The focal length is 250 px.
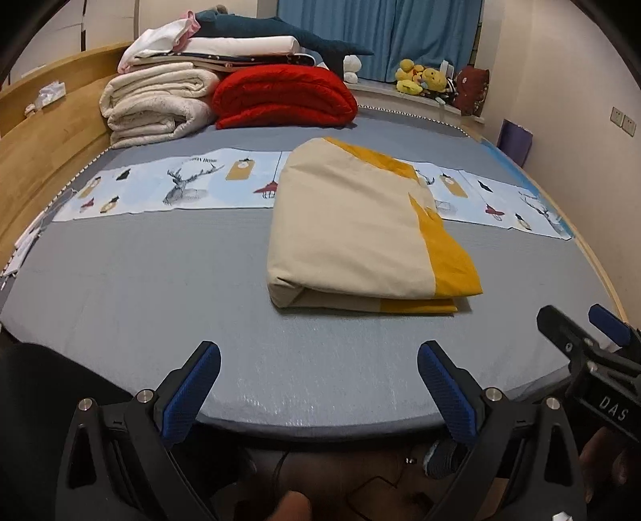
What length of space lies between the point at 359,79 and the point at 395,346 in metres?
1.922

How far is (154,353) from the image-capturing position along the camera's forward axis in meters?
0.266

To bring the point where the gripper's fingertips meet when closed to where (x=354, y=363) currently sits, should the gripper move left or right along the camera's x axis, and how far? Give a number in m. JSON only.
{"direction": "right", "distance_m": 0.044}

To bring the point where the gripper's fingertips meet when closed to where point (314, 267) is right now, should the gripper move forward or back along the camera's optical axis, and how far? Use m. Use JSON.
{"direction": "forward", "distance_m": 0.169}

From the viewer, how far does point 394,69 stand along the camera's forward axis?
143.5cm

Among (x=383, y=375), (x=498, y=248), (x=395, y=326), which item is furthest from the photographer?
(x=498, y=248)

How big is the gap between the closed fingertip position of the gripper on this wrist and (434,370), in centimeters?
6.3

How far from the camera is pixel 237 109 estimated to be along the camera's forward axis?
77.3 cm

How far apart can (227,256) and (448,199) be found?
555 millimetres

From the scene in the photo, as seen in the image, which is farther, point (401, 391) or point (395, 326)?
point (395, 326)

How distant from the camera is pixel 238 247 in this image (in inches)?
15.93

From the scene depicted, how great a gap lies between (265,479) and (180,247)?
567mm

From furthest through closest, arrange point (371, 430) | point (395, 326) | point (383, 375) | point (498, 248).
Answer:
point (498, 248) > point (395, 326) > point (383, 375) > point (371, 430)

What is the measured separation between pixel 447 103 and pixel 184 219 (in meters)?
1.666

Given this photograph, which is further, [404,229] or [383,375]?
[404,229]

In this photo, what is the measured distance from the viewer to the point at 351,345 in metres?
0.303

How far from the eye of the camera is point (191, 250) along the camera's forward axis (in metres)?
0.392

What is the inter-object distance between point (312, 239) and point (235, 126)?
0.803 m

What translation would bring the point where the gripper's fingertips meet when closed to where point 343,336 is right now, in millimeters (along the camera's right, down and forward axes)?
(32, 49, 181)

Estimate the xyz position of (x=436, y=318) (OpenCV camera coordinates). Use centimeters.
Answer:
(17.5, 7.0, 33.5)

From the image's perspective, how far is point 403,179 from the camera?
0.453 meters

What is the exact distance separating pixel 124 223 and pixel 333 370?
1.785 ft

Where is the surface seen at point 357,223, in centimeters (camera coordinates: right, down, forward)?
(5.6, -7.2, 35.2)

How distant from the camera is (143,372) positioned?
246 millimetres

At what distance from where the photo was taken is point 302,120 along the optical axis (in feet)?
2.761

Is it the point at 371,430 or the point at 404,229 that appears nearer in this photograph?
the point at 371,430

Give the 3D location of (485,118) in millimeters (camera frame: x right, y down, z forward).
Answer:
(1107, -1019, 1117)
